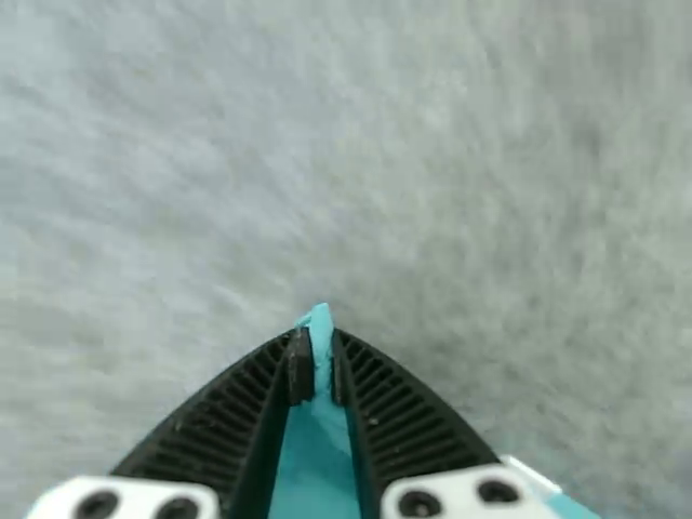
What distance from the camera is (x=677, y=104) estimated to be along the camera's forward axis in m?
0.13

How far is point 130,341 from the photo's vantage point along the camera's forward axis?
123mm

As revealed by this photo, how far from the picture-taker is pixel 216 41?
109 millimetres

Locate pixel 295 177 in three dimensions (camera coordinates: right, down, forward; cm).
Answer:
(-0.9, -1.9, 12.0)

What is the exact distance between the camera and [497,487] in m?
0.07

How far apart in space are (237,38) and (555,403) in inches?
5.32

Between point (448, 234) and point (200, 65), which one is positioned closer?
point (200, 65)

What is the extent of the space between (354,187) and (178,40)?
51 mm

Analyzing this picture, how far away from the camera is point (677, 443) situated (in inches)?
6.46

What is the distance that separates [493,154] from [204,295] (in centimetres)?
8.2

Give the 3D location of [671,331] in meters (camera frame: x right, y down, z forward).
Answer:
(0.104, 0.023, 0.152)

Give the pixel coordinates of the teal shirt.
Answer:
(314, 433)

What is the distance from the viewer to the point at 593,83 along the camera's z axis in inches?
4.98

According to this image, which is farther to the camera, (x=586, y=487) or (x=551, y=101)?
(x=586, y=487)

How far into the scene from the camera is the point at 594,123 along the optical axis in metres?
0.13

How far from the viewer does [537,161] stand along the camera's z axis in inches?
5.10

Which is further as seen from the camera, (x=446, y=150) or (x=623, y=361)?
(x=623, y=361)

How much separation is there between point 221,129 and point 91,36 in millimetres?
32
